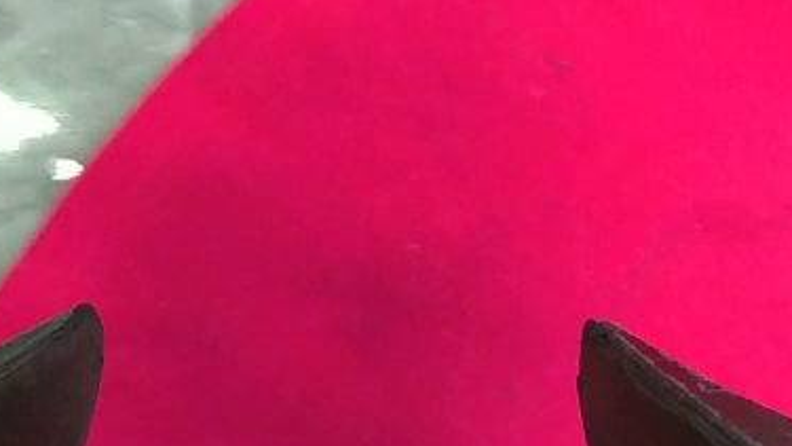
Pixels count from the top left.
Projected onto the approach axis, the distance from the fingertips to the cloth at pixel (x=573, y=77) comes to 6 in.
The TCP must translate sideways to align with the cloth, by 3 in right.
